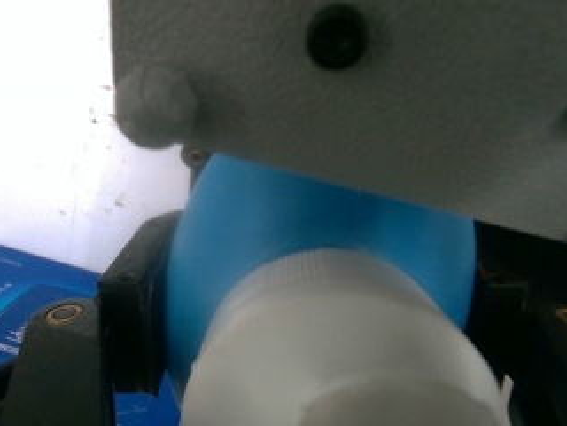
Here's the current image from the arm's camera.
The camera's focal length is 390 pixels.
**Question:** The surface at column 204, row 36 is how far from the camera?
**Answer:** 4.3 cm

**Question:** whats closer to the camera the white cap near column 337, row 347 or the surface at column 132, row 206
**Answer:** The white cap near column 337, row 347

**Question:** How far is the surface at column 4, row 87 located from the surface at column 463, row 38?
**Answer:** 39.9 cm

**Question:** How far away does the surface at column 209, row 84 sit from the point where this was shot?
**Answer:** 4.6 cm

